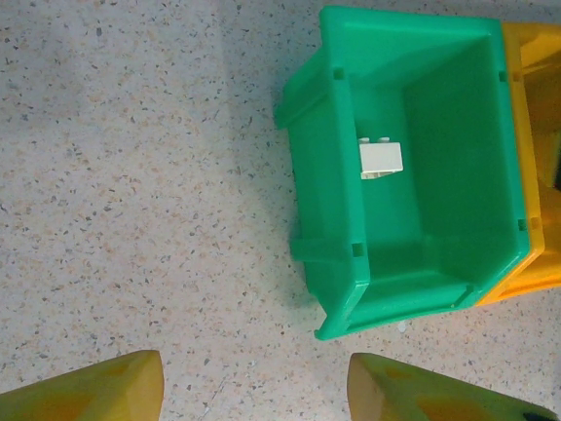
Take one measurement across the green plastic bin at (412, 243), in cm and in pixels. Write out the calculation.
True size ≈ 13.1 cm
Opposite edges: (295, 177), (515, 148)
Size in pixels = √((515 - 295)² + (177 - 148)²) = 222 px
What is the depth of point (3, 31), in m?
0.217
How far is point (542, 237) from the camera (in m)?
0.223
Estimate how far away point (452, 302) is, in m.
0.255
